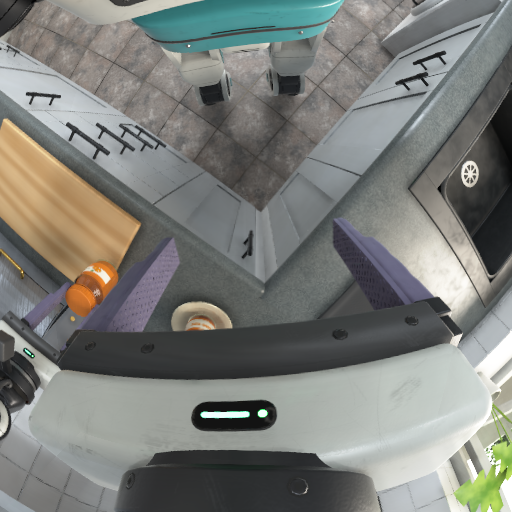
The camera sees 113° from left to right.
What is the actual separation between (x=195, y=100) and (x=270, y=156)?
0.49 meters

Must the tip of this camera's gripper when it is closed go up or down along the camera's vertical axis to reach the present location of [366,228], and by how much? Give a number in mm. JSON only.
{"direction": "up", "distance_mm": 42}

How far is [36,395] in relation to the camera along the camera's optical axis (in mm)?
482

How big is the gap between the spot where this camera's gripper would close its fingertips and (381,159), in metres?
0.37

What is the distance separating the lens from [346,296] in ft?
1.74

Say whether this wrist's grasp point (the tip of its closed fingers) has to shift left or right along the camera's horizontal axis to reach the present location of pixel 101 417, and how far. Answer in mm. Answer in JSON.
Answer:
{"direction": "left", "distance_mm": 37}

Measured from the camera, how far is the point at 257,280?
0.55m

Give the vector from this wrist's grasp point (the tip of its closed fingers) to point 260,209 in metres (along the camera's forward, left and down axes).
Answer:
(1.187, -0.026, -0.240)

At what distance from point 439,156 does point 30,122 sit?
87.5 centimetres

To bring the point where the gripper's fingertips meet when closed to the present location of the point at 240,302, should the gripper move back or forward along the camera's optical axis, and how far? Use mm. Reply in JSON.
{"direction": "forward", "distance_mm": 342}

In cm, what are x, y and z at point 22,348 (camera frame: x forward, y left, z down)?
(22.3, 29.8, 11.8)

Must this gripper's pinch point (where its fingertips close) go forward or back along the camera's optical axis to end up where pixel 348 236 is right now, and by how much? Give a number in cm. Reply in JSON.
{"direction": "back", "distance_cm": 4.4}

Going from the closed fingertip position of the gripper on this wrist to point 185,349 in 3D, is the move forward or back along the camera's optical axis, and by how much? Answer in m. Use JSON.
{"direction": "back", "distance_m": 0.136}

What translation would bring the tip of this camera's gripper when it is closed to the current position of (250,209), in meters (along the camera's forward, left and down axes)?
(0.943, 0.023, -0.196)

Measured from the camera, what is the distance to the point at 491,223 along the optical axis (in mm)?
599

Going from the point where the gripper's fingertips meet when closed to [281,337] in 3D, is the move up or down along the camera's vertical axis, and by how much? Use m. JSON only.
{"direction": "down", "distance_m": 0.036}

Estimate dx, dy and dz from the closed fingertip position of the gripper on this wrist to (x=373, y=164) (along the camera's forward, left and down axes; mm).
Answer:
(233, -226, -162)

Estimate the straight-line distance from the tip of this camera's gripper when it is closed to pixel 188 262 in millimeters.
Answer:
331

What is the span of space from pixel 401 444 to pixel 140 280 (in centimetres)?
14.5

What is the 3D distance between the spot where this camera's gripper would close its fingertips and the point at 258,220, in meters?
0.90
